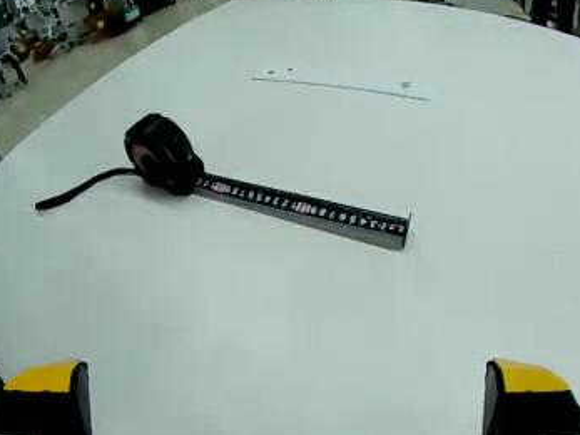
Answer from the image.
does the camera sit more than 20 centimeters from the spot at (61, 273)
yep
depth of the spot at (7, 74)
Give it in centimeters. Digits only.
323.5
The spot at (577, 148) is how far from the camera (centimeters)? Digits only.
36.3
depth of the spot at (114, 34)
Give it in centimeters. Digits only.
389.8
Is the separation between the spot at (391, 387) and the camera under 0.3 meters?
yep
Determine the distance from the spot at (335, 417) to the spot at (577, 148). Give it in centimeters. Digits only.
45.5
